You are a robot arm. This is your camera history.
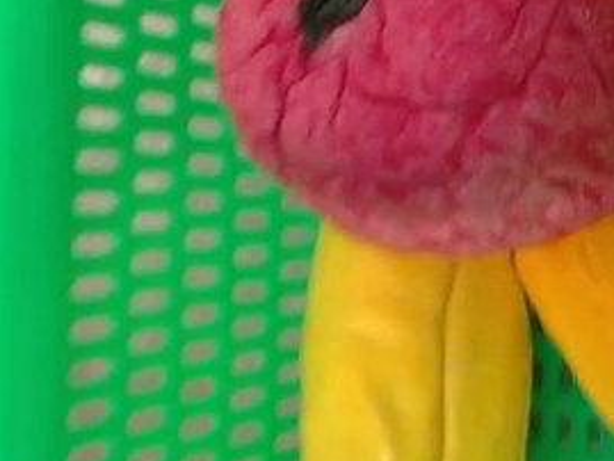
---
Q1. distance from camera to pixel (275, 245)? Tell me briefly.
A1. Roughly 17.7 centimetres.

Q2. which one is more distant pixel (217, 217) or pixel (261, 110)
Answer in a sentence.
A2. That's pixel (217, 217).

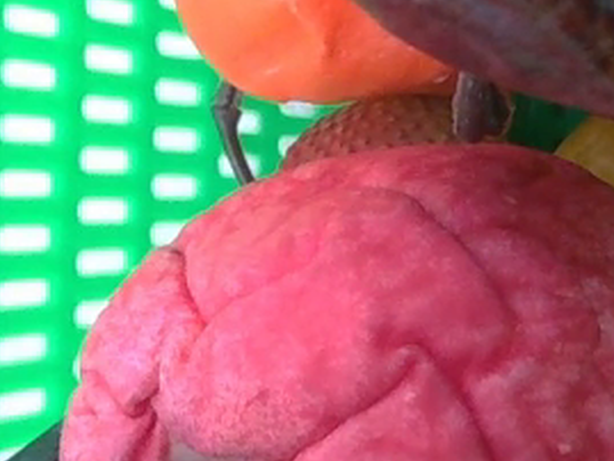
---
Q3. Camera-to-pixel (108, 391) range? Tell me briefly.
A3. Close to 7.9 centimetres.

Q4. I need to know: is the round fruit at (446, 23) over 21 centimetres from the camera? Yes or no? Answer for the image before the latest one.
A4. no

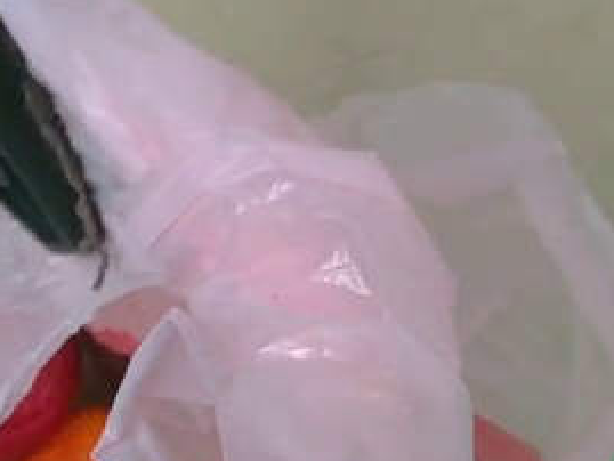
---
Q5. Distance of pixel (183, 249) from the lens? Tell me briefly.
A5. Looks like 9.4 centimetres.

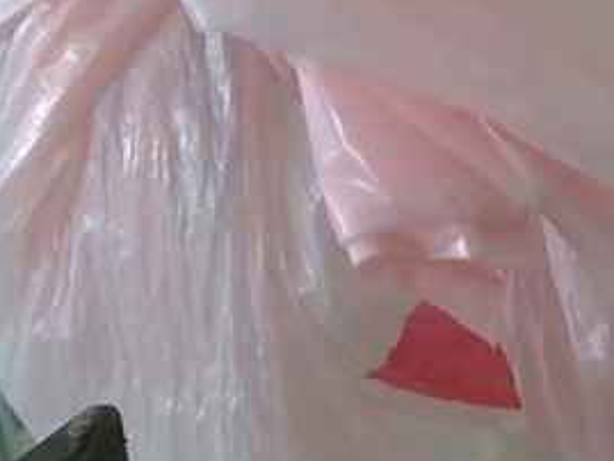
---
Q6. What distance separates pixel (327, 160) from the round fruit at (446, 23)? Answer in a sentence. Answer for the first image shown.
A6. I'd say 2.3 centimetres.

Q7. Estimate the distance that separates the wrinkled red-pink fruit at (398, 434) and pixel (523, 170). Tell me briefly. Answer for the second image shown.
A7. About 2.9 centimetres.

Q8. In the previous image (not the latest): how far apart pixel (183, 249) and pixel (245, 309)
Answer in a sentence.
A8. They're about 1.2 centimetres apart.

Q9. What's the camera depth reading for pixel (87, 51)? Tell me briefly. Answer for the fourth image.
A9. Maybe 11.5 centimetres.

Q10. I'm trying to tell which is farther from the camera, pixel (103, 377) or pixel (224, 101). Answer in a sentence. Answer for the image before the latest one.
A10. The farther one is pixel (103, 377).

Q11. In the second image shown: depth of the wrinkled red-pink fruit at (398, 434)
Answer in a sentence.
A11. I'd estimate 6.7 centimetres.

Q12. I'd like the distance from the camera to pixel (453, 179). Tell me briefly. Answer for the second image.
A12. Looks like 8.1 centimetres.

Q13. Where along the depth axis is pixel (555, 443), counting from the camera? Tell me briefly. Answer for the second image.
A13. Estimated at 6.9 centimetres.

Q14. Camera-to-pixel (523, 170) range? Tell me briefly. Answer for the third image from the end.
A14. Somewhere near 8.3 centimetres.

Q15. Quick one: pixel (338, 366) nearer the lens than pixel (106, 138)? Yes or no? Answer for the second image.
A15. yes

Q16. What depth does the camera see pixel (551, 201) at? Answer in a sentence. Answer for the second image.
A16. Its depth is about 8.0 centimetres.

